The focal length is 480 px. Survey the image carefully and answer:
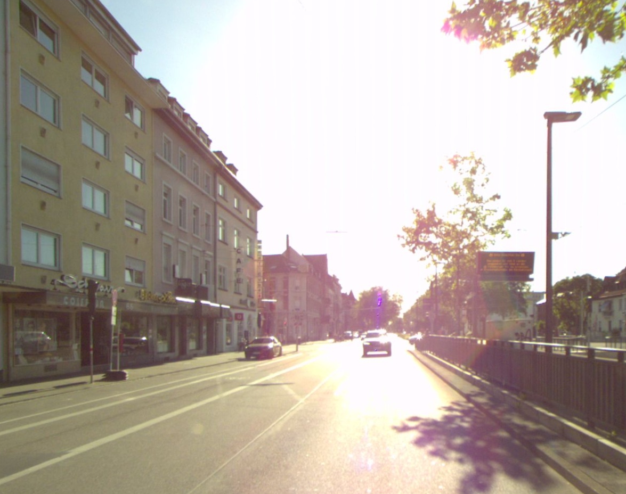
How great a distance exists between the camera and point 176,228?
3190 centimetres

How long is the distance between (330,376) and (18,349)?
36.6ft

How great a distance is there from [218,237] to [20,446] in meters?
31.3

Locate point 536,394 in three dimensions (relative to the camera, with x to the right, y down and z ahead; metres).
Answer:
(3.52, 2.27, 6.93)

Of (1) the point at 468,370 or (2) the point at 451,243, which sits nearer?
(1) the point at 468,370

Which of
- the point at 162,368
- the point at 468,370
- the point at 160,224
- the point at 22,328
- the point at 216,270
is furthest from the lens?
the point at 216,270

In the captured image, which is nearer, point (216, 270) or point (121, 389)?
point (121, 389)

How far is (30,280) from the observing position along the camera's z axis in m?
19.2

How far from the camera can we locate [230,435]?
805cm

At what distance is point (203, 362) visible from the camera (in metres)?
28.5

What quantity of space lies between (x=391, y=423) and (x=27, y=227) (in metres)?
16.4

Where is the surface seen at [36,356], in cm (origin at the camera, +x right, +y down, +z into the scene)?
(-1166, 484, 2217)

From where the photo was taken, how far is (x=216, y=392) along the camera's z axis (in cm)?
1452

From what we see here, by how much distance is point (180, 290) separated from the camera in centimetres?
3158

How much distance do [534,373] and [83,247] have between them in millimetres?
20523

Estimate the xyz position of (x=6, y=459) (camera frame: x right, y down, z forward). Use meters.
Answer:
(-4.44, 3.14, 7.36)

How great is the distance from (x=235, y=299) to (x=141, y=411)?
31250 mm

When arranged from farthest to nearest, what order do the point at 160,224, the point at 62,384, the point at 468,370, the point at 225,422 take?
the point at 160,224
the point at 62,384
the point at 468,370
the point at 225,422

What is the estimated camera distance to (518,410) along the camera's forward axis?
7379 millimetres

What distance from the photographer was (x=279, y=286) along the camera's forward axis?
80380mm

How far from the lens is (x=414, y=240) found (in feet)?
59.0

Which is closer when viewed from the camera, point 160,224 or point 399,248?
point 399,248

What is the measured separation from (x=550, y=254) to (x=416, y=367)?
14.7 metres
